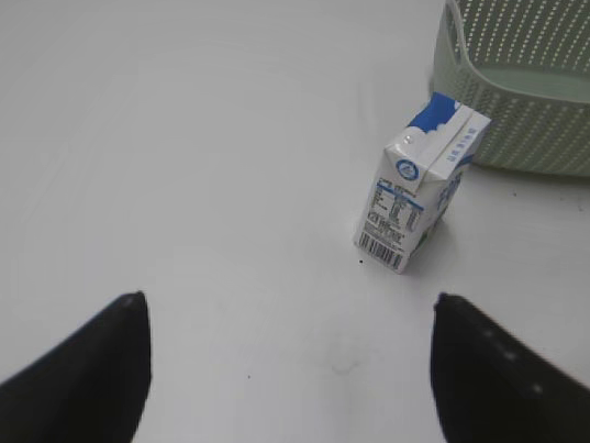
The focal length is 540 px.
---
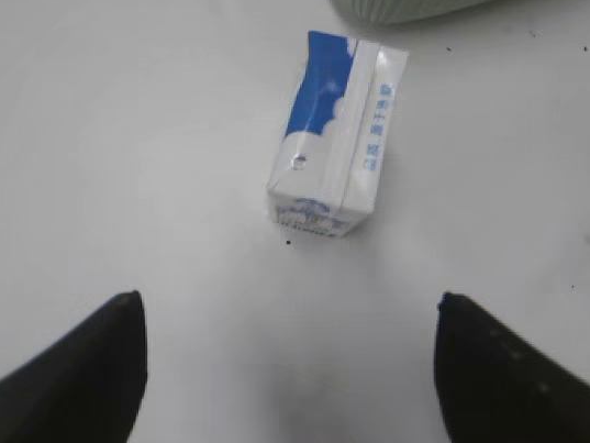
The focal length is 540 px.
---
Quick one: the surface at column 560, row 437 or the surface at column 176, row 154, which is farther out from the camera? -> Looks like the surface at column 176, row 154.
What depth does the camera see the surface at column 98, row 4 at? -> Roughly 323 millimetres.
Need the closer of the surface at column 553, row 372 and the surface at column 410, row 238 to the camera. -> The nearer one is the surface at column 553, row 372.
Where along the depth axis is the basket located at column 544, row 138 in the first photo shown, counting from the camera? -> That's 389 millimetres.
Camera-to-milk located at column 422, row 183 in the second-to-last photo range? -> Roughly 301 millimetres from the viewpoint.
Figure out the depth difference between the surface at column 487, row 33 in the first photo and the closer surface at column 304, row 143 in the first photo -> It's 68 millimetres farther away.
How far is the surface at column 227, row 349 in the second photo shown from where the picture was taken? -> Somewhere near 294 millimetres.
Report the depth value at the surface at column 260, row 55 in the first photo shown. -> Depth: 505 millimetres.
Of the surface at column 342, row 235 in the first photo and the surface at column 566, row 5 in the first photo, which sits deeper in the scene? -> The surface at column 566, row 5 in the first photo is more distant.
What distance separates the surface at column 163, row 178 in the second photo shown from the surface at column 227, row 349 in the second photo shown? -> Around 102 millimetres, point to point.
